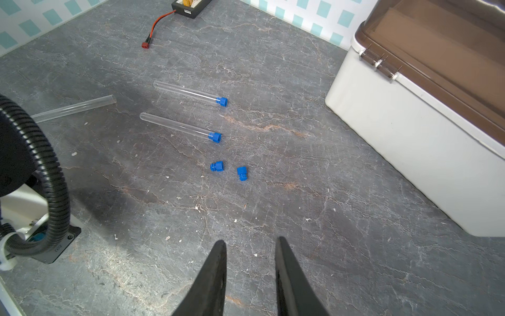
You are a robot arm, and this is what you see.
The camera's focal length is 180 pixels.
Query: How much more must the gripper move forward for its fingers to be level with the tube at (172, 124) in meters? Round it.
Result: 0.27 m
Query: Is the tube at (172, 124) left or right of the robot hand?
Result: left
